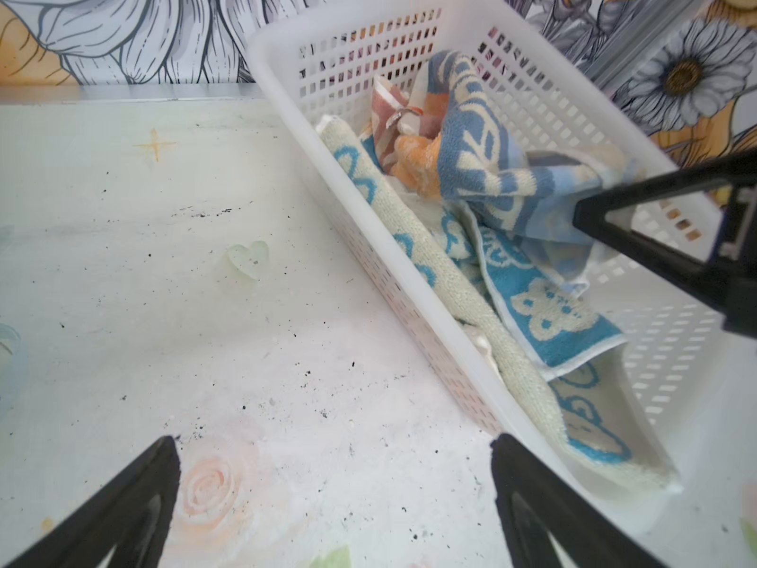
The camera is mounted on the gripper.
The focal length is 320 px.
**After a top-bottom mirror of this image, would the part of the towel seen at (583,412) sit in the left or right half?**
Right

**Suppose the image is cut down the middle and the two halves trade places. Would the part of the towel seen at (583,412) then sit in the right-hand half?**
No

